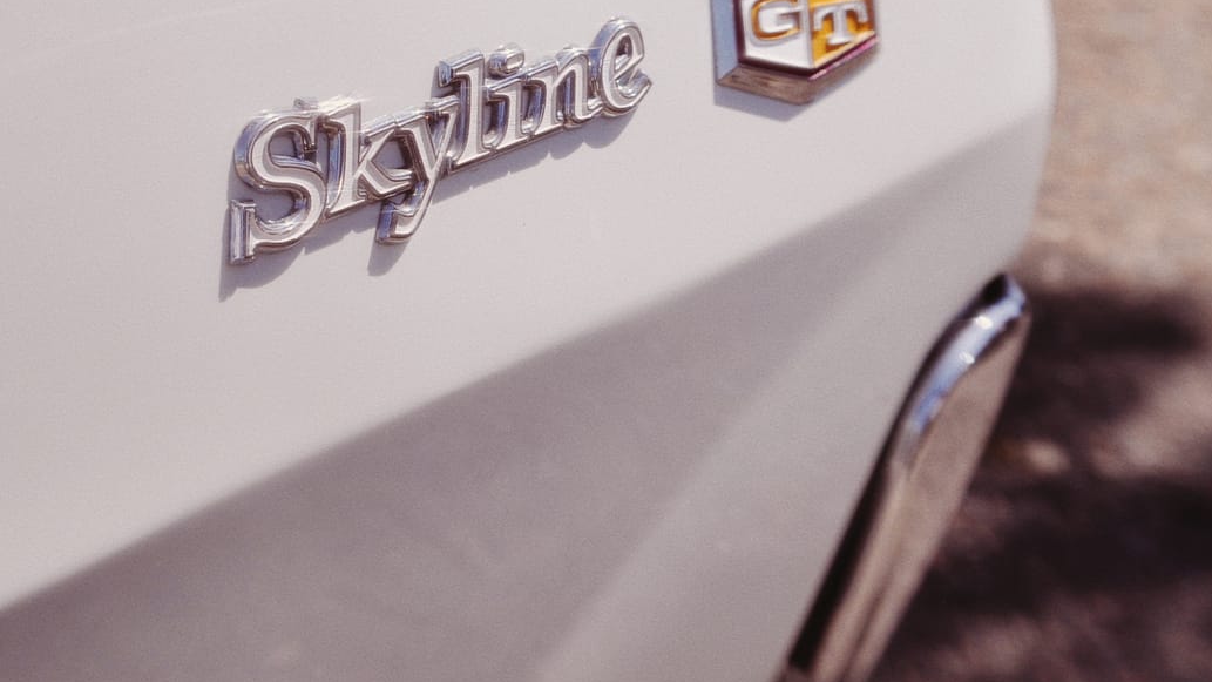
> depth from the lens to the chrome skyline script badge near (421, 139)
Depth: 62.0 cm.
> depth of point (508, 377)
Depth: 65.2 cm.
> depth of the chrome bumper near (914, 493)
Depth: 81.6 cm.
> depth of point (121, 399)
Depth: 58.3 cm.
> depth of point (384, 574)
Depth: 64.7 cm.
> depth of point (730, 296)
Depth: 70.5 cm.
